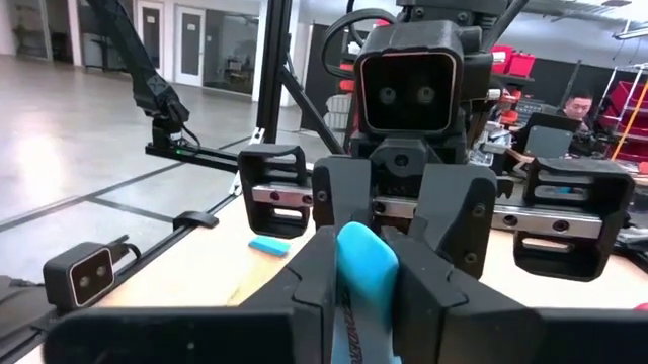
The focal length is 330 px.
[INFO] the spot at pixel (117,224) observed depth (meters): 1.88
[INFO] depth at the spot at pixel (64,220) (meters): 1.85
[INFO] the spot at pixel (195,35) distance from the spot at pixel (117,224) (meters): 3.78
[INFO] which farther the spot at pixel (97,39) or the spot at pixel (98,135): spot at pixel (97,39)
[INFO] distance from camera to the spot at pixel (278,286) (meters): 0.07
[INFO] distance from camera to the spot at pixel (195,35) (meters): 4.73
